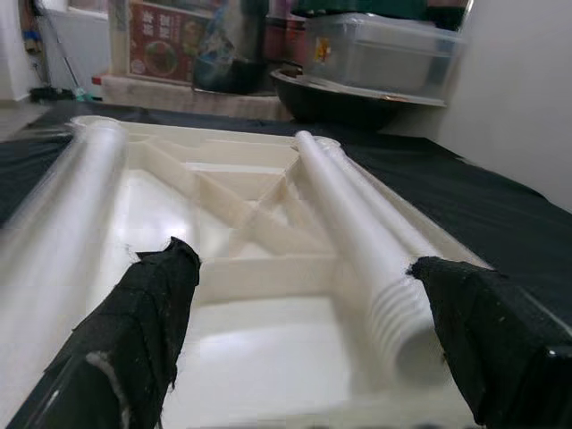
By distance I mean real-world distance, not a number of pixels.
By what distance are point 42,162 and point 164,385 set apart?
1.412ft

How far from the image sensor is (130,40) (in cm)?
99.5

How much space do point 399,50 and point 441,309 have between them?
2.632 ft

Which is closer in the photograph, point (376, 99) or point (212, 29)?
point (376, 99)

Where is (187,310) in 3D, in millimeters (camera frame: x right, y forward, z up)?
(-26, 93, -25)

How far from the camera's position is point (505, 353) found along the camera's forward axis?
6.7 centimetres

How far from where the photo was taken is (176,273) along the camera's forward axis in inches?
3.42

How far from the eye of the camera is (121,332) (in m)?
0.061

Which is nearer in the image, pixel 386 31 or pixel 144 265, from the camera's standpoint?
pixel 144 265

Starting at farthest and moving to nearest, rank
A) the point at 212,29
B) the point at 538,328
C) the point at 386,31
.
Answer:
the point at 212,29, the point at 386,31, the point at 538,328

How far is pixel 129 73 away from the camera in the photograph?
3.389 feet

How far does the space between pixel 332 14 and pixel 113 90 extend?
0.628 m

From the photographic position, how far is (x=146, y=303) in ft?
0.227

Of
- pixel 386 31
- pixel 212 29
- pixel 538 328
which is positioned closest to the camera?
pixel 538 328

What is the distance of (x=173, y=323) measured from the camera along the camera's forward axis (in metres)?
0.081

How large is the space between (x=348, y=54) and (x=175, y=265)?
77.5 centimetres

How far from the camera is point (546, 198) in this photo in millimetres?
629

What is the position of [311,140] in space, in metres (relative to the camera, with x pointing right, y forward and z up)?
(0.027, 0.417, 0.085)

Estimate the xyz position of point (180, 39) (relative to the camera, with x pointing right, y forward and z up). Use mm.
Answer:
(-302, 1011, 490)

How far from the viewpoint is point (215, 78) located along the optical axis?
1051mm

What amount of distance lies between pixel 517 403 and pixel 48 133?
599 mm

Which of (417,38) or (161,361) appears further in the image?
(417,38)

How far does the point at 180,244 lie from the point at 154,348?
0.112ft
